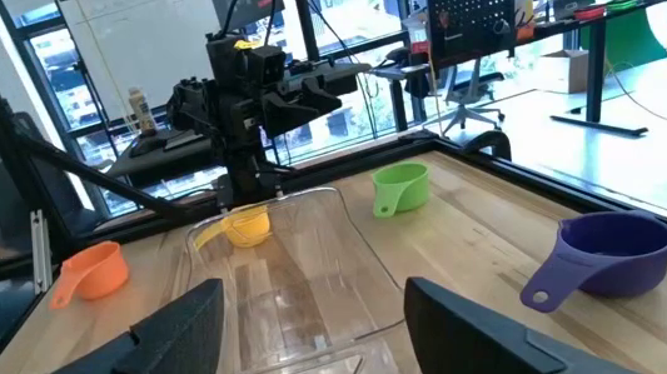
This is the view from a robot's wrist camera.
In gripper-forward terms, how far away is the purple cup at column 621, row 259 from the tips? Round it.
Roughly 18 centimeters.
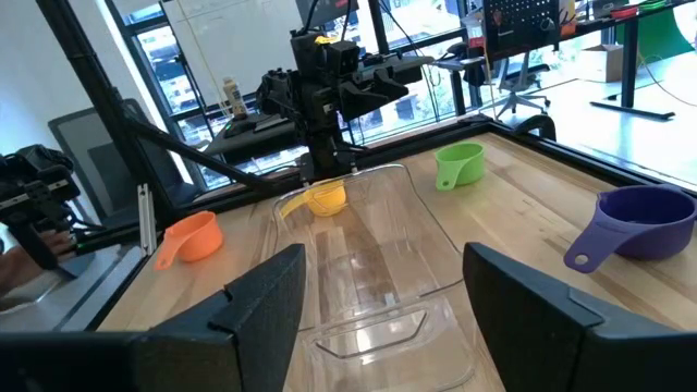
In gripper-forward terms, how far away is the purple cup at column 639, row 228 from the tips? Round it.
Roughly 19 centimeters.
